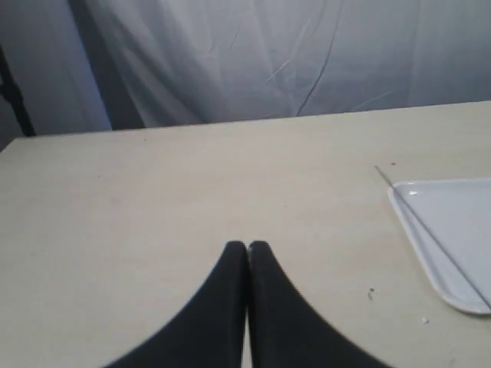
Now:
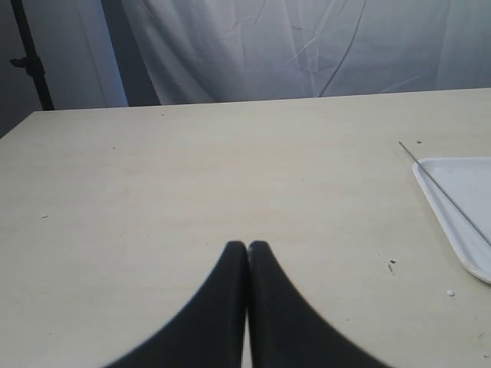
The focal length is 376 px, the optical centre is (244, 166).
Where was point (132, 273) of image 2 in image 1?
[123, 315]
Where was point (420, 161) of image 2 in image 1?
[394, 185]
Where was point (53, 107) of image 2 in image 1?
[34, 132]
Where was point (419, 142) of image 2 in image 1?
[393, 163]
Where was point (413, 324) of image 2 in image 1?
[392, 355]
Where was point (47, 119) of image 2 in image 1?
[29, 149]
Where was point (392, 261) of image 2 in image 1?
[371, 289]
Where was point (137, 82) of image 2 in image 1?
[117, 102]
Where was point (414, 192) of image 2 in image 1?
[390, 217]
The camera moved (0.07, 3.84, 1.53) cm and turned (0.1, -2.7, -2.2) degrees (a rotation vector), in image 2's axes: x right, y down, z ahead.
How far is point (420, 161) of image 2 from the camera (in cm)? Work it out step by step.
Same point in image 1: (394, 185)
Lens distortion: small
With the camera's turn undone = (394, 185) rotated by (-0.1, 2.7, 2.2) degrees = (414, 192)
Parallax in y = 192 - 161 = 31 px
Pixels from centre = 192 - 166 = 26 px
Depth = (focal length × move down - pixels from centre × move ahead) / parallax = (376 × 3.84 - 26 × 1.53) / 31 = (1443.84 - 39.78) / 31 = 1404.06 / 31 = 45.3 cm
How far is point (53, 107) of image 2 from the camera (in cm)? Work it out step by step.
Same point in image 1: (34, 132)
Lens distortion: small
With the camera's turn undone = (34, 132) rotated by (-0.1, 2.7, 2.2) degrees = (58, 126)
Parallax in y = 126 - 107 = 19 px
Pixels from centre = 126 - 166 = -40 px
Depth = (focal length × move down - pixels from centre × move ahead) / parallax = (376 × 3.84 - (-40) × 1.53) / 19 = (1443.84 - (-61.2)) / 19 = 1505.04 / 19 = 79.2 cm
